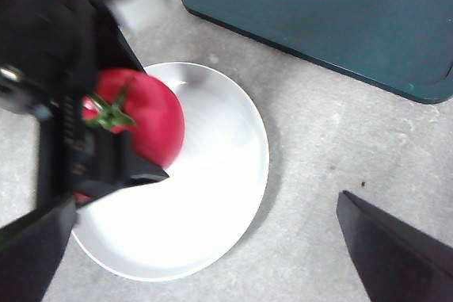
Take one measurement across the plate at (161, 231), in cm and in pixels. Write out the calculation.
Physical size ~ 17.5 cm
Opposite edges: (136, 279), (229, 79)
Size in the image = sqrt((229 - 136)**2 + (279 - 79)**2) = 221 px
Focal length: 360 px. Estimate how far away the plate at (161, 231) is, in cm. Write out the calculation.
Distance = focal length * physical size / size in the image = 360 * 17.5 / 221 = 28.5 cm
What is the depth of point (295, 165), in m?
0.29
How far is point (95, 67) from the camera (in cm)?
16.7
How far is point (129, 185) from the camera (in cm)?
19.0
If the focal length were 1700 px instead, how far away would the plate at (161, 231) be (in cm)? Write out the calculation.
Distance = focal length * physical size / size in the image = 1700 * 17.5 / 221 = 134.6 cm
